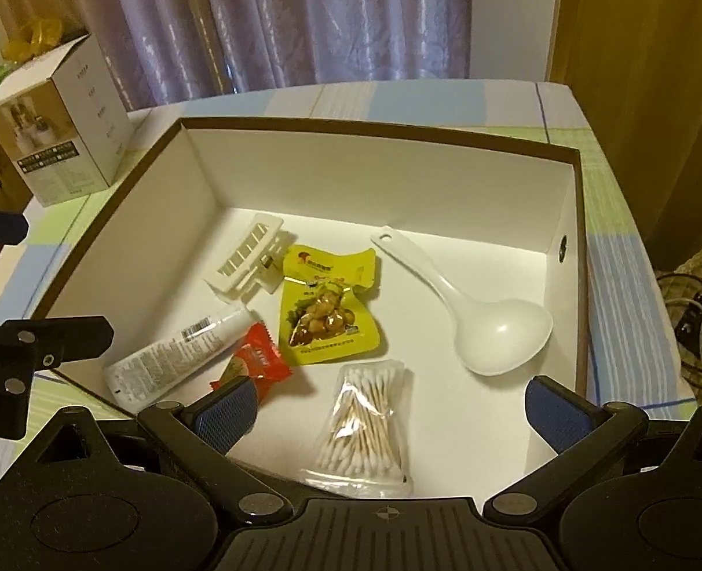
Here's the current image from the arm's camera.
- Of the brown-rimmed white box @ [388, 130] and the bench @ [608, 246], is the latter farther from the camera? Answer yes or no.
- yes
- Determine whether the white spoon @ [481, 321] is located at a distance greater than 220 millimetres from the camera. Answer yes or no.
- yes
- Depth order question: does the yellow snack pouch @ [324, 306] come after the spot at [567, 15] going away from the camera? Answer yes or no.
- no
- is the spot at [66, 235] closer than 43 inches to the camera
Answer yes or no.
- yes
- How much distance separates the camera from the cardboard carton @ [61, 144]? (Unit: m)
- 0.435 metres
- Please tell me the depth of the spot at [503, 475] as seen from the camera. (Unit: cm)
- 25.9 centimetres
